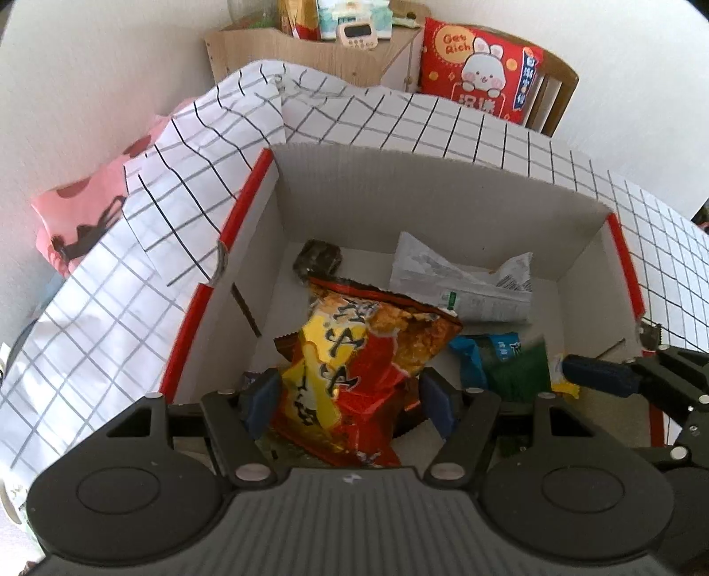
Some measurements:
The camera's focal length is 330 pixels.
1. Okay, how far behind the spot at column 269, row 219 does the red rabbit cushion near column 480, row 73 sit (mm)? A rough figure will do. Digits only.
472
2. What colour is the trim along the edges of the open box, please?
It is red.
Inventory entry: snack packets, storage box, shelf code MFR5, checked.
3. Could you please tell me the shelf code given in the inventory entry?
The shelf code is MFR5.
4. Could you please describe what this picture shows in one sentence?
A black gripper reaches into an open, pale box holding several packets, which sits on a table covered with a white cloth with a grid pattern.
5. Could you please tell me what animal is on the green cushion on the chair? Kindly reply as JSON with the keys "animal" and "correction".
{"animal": "rabbit", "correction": "The cushion is red, not green."}
